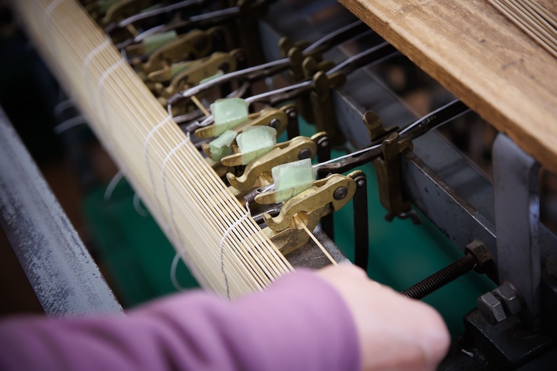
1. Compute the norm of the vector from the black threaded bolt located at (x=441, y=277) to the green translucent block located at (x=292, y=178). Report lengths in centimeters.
10.8 centimeters.
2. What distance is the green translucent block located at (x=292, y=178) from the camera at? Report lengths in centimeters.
57.3 centimeters.
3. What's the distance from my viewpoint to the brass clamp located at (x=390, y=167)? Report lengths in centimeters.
63.4 centimeters.
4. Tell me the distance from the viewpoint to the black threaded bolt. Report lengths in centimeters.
59.0 centimeters.
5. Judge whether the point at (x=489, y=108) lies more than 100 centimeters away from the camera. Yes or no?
No.
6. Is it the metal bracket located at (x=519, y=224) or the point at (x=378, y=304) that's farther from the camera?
The metal bracket located at (x=519, y=224).
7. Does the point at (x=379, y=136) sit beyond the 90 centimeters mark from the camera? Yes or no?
No.
